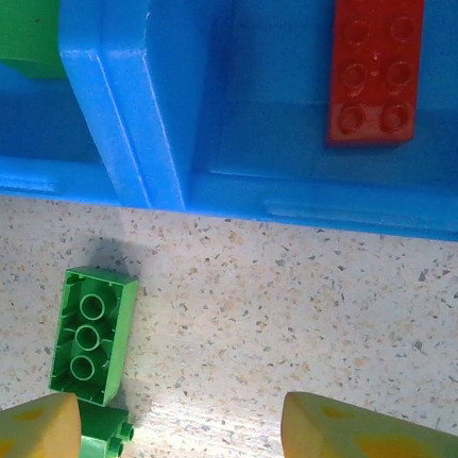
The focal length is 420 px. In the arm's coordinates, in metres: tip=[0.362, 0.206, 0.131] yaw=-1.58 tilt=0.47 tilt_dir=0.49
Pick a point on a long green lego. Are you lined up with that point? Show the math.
Long green lego: pixel (98, 303)
Spot straight below the gripper: (235, 316)
Offset right in the picture ≈ -0.068 m
Offset up in the picture ≈ 0.006 m
Picture right, in the arm's axes = (cos(yaw), sin(yaw)) = (cos(-1.58), sin(-1.58)) = (-0.009, -1.000)
Picture up, in the arm's axes = (-sin(yaw), cos(yaw)) = (1.000, -0.009)
Move = offset right × picture right + offset up × picture up = -0.068 × (-0.009, -1.000) + 0.006 × (1.000, -0.009) = (0.007, 0.068) m
Goal = tip + move = (0.362, 0.206) + (0.007, 0.068) = (0.369, 0.274) m
Distance to move = √(0.007² + 0.068²) = 0.068 m
Lined up (within 0.02 m)? 0.068 ≥ 0.02, so no
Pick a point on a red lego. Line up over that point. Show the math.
Red lego: pixel (378, 32)
Spot straight below the gripper: (235, 316)
Offset right in the picture ≈ 0.060 m
Offset up in the picture ≈ 0.119 m
Picture right, in the arm's axes = (cos(yaw), sin(yaw)) = (cos(-1.58), sin(-1.58)) = (-0.009, -1.000)
Picture up, in the arm's axes = (-sin(yaw), cos(yaw)) = (1.000, -0.009)
Move = offset right × picture right + offset up × picture up = 0.060 × (-0.009, -1.000) + 0.119 × (1.000, -0.009) = (0.118, -0.061) m
Goal = tip + move = (0.362, 0.206) + (0.118, -0.061) = (0.480, 0.145) m
Distance to move = √(0.118² + (-0.061)²) = 0.133 m
Lined up already (within 0.02 m)? 0.133 ≥ 0.02, so no
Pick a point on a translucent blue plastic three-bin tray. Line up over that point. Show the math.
Translucent blue plastic three-bin tray: pixel (189, 106)
Spot straight below the gripper: (235, 316)
Offset right in the picture ≈ -0.007 m
Offset up in the picture ≈ 0.082 m
Picture right, in the arm's axes = (cos(yaw), sin(yaw)) = (cos(-1.58), sin(-1.58)) = (-0.009, -1.000)
Picture up, in the arm's axes = (-sin(yaw), cos(yaw)) = (1.000, -0.009)
Move = offset right × picture right + offset up × picture up = -0.007 × (-0.009, -1.000) + 0.082 × (1.000, -0.009) = (0.082, 0.006) m
Goal = tip + move = (0.362, 0.206) + (0.082, 0.006) = (0.444, 0.212) m
Distance to move = √(0.082² + 0.006²) = 0.082 m
Lined up already (within 0.02 m)? 0.082 ≥ 0.02, so no
